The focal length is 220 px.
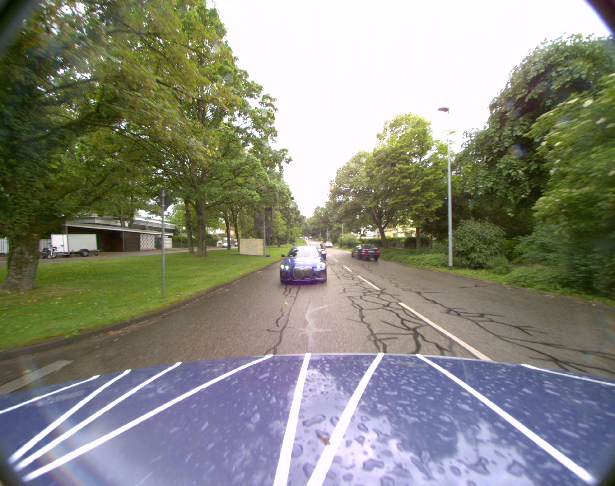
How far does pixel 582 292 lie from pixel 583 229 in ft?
6.92

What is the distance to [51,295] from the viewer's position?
6.15 m

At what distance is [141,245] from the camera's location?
111ft

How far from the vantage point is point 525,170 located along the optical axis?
34.1 feet

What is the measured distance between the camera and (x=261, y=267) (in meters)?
14.7

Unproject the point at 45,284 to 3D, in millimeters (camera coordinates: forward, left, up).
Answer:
(7787, 9474, -1411)

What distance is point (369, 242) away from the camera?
42.3 m

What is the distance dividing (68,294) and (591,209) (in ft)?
46.4

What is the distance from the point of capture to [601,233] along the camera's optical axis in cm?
511

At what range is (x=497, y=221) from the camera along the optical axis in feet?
52.0

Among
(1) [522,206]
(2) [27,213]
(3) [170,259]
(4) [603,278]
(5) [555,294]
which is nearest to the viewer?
(4) [603,278]

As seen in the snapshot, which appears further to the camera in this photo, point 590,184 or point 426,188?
point 426,188

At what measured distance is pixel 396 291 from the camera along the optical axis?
712cm

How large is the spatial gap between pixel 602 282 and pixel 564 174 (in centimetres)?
291

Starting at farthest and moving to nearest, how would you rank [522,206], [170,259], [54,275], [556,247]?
[170,259], [522,206], [54,275], [556,247]

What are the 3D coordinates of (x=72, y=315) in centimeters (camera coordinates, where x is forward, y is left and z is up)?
(491, 536, -158)

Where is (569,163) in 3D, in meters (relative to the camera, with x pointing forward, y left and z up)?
(5.84, -7.06, 2.22)

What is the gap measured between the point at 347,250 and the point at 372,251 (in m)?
20.4

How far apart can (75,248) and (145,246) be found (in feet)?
54.8

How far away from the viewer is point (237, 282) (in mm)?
9670

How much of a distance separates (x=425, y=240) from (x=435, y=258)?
10.4 meters

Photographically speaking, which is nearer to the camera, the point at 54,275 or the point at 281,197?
the point at 54,275
